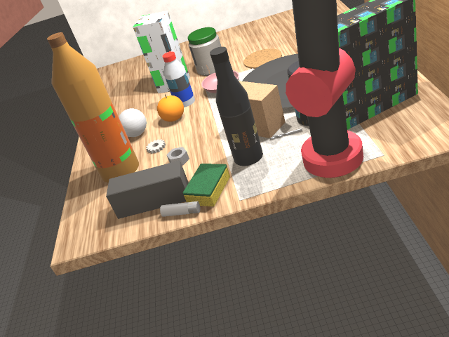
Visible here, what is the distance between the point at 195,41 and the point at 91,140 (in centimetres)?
44.4

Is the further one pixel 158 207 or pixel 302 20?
pixel 158 207

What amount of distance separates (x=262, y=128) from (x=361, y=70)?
224mm

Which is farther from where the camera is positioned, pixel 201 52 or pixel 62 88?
pixel 201 52

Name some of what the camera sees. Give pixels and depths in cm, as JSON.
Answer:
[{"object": "jar", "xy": [203, 48], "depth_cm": 127.1}, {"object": "nut", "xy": [178, 155], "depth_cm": 104.0}]

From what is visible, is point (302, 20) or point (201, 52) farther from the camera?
point (201, 52)

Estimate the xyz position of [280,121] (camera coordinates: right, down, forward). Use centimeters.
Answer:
(11.6, -9.7, 102.5)

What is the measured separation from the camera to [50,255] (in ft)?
6.956

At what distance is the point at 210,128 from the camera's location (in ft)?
3.627

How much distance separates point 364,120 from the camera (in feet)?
3.185

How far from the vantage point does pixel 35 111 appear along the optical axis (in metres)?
3.399

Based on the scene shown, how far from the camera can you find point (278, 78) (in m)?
1.195

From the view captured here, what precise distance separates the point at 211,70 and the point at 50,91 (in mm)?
2642

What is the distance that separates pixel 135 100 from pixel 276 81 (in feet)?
1.276

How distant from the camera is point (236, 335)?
5.147 ft

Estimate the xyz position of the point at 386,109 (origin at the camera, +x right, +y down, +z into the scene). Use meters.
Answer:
(0.323, -0.117, 0.982)

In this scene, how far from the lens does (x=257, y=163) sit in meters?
0.952

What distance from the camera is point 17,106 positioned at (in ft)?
11.650
